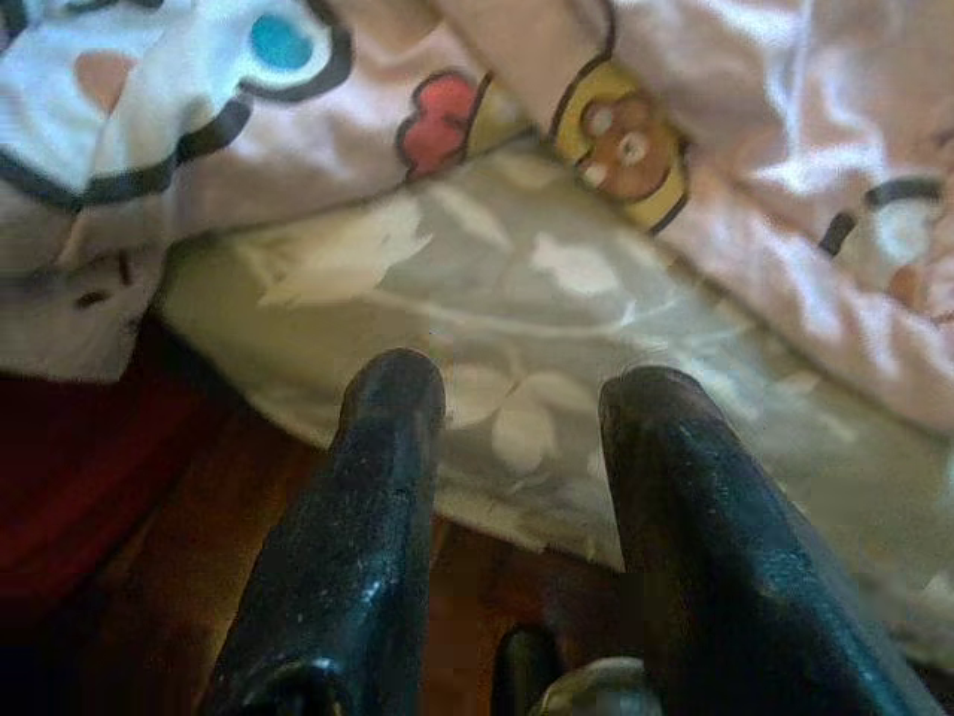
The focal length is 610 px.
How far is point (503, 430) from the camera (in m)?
0.29
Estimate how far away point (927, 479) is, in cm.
27.1
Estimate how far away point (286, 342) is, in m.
0.29
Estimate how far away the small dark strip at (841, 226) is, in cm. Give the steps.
Actual size ≈ 2.1 cm
Edge pixels: (826, 250), (850, 213)
Apparent size = √((850 − 826)² + (250 − 213)²) = 44 px
Depth = focal length × actual size / apparent size = 610 × 2.1 / 44 = 29.1 cm
